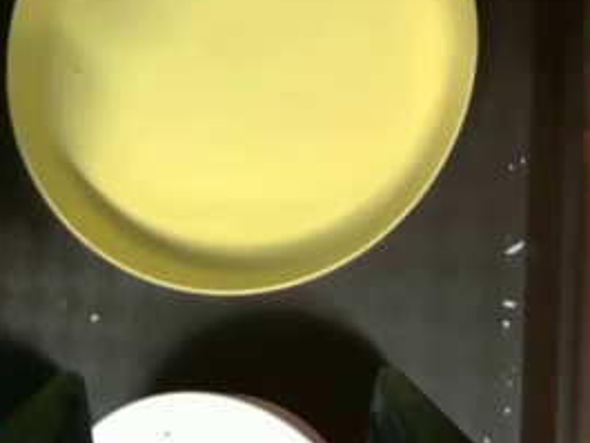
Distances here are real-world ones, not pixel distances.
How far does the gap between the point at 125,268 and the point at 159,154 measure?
0.159 feet

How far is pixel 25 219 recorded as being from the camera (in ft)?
1.002

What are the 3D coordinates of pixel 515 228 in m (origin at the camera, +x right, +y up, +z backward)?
(0.078, -0.002, -0.267)

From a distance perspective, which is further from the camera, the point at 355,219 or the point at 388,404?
the point at 355,219

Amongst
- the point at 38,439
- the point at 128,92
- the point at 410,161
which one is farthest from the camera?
the point at 128,92

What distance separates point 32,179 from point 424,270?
0.551 feet

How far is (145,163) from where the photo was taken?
293mm

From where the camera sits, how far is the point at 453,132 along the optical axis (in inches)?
10.33

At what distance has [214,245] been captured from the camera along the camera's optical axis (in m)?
0.288

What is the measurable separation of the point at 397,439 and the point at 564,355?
0.202m

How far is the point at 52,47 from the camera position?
11.70 inches

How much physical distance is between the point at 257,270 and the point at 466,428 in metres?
0.094

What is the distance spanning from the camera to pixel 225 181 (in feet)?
0.941

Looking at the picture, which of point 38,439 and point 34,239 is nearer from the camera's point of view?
point 38,439

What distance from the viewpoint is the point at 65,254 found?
30.2 cm

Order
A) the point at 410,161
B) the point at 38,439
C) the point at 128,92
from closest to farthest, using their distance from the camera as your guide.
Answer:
the point at 38,439 < the point at 410,161 < the point at 128,92

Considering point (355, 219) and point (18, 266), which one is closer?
point (355, 219)

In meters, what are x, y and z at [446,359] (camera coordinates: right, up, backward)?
(0.054, -0.049, -0.272)

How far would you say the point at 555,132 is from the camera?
0.264 m

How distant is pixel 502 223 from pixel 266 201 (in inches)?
3.43

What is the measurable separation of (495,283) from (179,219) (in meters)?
0.122

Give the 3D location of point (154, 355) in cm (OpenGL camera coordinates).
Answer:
(-5.7, -5.4, -29.4)

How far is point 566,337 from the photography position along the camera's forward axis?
0.264 metres
